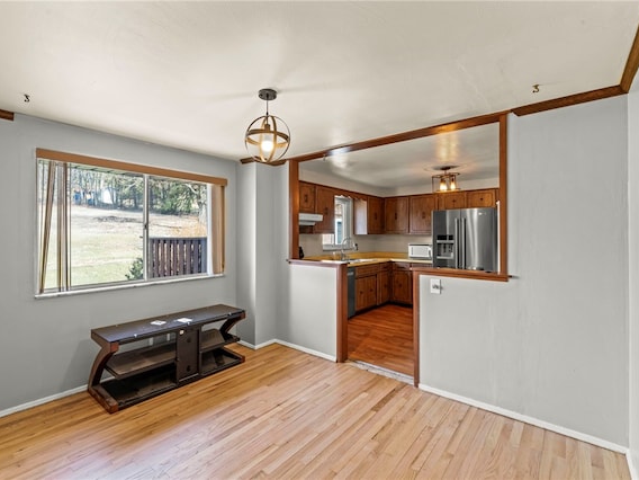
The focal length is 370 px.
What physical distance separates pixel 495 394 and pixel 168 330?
2.79 metres

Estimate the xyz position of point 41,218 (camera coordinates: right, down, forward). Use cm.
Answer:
(-233, -18, 298)

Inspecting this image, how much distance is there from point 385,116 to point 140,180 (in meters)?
2.54

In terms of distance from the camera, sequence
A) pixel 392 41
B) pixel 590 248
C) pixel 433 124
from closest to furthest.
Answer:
1. pixel 392 41
2. pixel 590 248
3. pixel 433 124

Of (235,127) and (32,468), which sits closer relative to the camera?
(32,468)

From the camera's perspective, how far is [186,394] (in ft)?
10.4

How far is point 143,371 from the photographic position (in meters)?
3.08

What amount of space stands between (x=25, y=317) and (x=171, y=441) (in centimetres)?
160

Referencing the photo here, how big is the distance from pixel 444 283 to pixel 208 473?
2.27 m

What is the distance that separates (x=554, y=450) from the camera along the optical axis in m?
2.49

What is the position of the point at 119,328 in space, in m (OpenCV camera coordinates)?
(-1.81, 0.80, 3.25)

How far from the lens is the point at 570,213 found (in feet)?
8.63

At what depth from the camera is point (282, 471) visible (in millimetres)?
2223

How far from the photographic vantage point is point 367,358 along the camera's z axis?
13.4 ft

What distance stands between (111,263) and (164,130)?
55.0 inches

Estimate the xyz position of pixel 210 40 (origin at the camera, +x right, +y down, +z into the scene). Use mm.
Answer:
(-555, -1017, 1849)

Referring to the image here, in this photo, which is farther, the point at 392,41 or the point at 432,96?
the point at 432,96

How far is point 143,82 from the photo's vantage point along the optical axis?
90.4 inches

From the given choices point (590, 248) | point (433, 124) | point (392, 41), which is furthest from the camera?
point (433, 124)

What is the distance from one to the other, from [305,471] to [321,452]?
21 centimetres

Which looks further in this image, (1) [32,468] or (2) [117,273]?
(2) [117,273]

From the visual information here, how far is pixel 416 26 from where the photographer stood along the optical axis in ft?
5.88

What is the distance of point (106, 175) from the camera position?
3.49 metres
